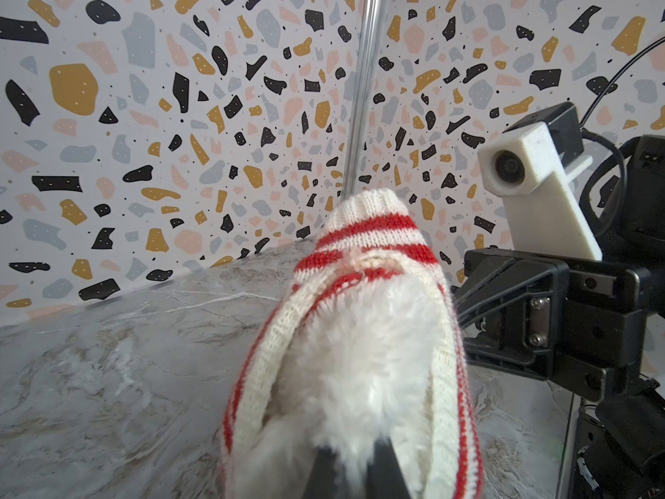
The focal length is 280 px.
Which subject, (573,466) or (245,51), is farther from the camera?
(245,51)

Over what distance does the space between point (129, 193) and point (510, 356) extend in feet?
2.096

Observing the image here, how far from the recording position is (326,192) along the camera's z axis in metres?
0.903

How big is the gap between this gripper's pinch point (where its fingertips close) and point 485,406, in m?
0.465

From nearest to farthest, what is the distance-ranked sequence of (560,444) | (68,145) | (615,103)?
(560,444)
(68,145)
(615,103)

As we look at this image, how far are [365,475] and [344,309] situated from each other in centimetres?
4.3

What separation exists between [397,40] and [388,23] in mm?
50

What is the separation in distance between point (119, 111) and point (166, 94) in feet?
0.259

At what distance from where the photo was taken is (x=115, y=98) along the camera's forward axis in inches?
19.43

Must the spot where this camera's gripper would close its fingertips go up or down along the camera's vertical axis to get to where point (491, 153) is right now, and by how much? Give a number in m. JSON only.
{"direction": "up", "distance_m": 0.107}

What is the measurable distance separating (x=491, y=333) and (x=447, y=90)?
0.711 metres

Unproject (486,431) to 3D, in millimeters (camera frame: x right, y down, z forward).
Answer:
(237, 261, 399)

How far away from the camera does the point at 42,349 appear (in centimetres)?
45.0

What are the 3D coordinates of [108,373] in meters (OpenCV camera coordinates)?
(-0.325, 0.169, 0.425)

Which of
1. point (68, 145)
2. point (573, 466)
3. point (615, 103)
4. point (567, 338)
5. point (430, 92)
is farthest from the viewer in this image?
point (430, 92)

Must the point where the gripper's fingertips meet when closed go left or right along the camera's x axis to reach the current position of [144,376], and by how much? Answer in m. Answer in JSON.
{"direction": "left", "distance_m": 0.281}

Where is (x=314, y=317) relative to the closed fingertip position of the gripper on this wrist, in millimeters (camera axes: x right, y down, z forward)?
(-12, -33, 5)

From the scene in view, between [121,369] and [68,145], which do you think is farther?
[68,145]

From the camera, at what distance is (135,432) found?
0.359 metres

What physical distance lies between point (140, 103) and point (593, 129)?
856mm

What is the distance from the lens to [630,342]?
130 millimetres

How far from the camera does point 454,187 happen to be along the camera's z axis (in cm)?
73.8

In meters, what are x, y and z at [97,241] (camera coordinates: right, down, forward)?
(-0.423, -0.012, 0.543)

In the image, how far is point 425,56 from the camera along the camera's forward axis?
0.726 meters

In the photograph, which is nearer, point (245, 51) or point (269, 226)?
point (245, 51)

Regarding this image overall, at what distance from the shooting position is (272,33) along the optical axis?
0.622m

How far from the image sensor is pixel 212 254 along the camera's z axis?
707mm
